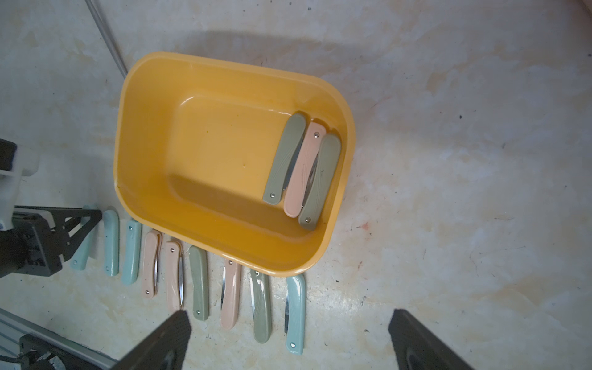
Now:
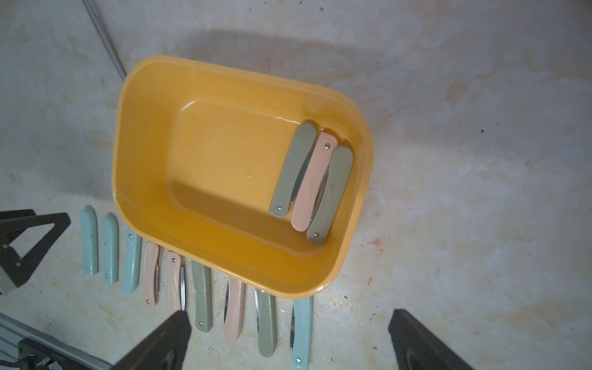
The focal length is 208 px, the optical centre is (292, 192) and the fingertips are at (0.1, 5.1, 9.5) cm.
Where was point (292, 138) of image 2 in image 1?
[283, 128]
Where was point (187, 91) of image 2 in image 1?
[185, 87]
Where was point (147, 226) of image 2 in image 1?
[149, 214]
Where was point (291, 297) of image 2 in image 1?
[282, 275]
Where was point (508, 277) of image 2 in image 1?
[491, 256]
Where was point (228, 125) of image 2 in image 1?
[224, 119]
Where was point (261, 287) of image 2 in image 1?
[255, 268]
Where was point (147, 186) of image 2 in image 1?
[147, 177]
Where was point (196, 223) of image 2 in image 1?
[195, 213]
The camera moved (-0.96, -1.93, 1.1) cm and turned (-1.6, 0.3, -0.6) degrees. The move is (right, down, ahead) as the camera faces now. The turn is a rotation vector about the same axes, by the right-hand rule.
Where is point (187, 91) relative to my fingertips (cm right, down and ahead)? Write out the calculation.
In image 1: (185, 87)
Lens distortion: small, but non-square pixels can throw off triangulation
Depth ≈ 22.4 cm
Right of the camera ≈ -11.3 cm
Down from the camera ≈ -10.2 cm
Offset = (right, down, depth) - fingertips = (-11.3, -10.2, 22.4) - (0.1, 5.1, 9.5) = (-11.4, -15.3, 12.9) cm
If I closed now, would that point be between the fingertips? no
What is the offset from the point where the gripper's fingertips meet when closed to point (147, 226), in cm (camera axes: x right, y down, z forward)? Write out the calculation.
In image 1: (149, 214)
Lens distortion: small
With the camera's turn undone = (149, 214) rotated by (1.6, -0.3, 0.6) degrees = (148, 207)
Shift in y = 207 - 226 = -19 px
Pixels from centre = 207 - 192 = 15 px
Depth = (focal length · move down - pixels from centre · move ahead) / shift = (208 · (-1.93) - 15 · 1.1) / (-19) = (-401.44 - 16.5) / (-19) = -417.94 / (-19) = 22.0 cm
Right of the camera ≈ -15.3 cm
Down from the camera ≈ 3.3 cm
Offset = (right, down, depth) - fingertips = (-15.3, 3.3, 22.0) - (0.1, 5.1, 9.5) = (-15.4, -1.8, 12.5) cm
If I closed now, would that point be between the fingertips? no
